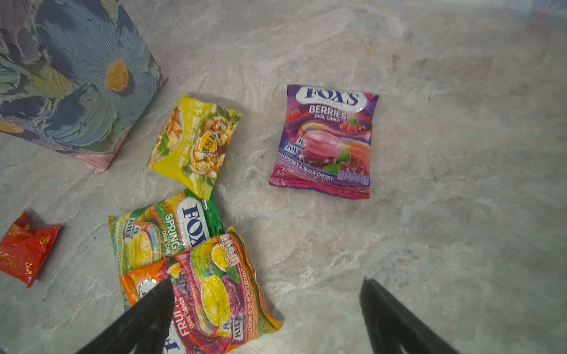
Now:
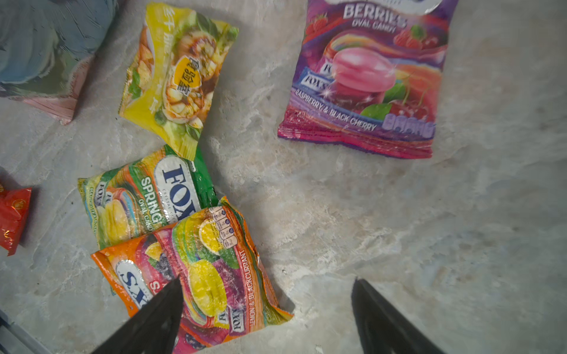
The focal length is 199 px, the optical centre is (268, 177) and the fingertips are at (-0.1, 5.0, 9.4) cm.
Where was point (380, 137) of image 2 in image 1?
[337, 184]
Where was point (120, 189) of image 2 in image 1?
[147, 223]
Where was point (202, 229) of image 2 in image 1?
[213, 251]
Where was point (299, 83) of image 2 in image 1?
[283, 149]
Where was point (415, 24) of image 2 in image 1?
[352, 118]
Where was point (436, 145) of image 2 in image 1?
[373, 190]
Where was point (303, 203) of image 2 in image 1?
[288, 233]
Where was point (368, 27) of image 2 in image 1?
[324, 119]
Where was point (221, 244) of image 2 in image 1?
[228, 262]
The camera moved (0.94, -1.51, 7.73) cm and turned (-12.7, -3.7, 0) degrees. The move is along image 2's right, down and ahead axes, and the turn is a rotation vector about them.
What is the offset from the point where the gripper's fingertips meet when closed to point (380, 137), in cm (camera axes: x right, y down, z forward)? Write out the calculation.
Same point in image 1: (337, 184)
Lens distortion: small
Corrected for the turn = (337, 184) rotated by (12.7, 3.7, 0) degrees = (353, 139)
Shift in x = 353 - 380 = -27 px
Pixels from centre = 353 - 268 = 85 px
Depth = (focal length * move right - pixels from centre * move ahead) / shift = (199 * 0.94 - 85 * 7.73) / (-27) = (187.06 - 657.05) / (-27) = -469.99 / (-27) = 17.4 cm
Right of the camera ~ 9.8 cm
Down from the camera ~ -3.3 cm
Offset = (right, down, depth) - fingertips = (9.8, -3.3, 17.4) - (-0.1, 5.0, 9.4) = (9.9, -8.3, 8.0) cm
If I closed now, would that point be between the fingertips? no
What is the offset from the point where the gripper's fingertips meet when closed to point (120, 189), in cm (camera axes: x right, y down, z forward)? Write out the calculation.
Same point in image 1: (147, 223)
Lens distortion: small
Corrected for the turn = (147, 223) rotated by (12.7, 3.7, 0) degrees = (167, 177)
Shift in x = 167 - 120 = 47 px
Pixels from centre = 167 - 268 = -101 px
Depth = (focal length * move right - pixels from centre * move ahead) / shift = (199 * 0.94 - (-101) * 7.73) / 47 = (187.06 - (-780.73)) / 47 = 967.79 / 47 = 20.6 cm
Right of the camera = (x - centre x) * depth / focal length = (120 - 268) * 20.6 / 199 = -15.3 cm
Down from the camera = (y - centre y) * depth / focal length = (189 - 177) * 20.6 / 199 = 1.2 cm
Offset = (right, down, depth) - fingertips = (-15.3, 1.2, 20.6) - (-0.1, 5.0, 9.4) = (-15.2, -3.8, 11.2) cm
If I closed now, would that point be between the fingertips? no
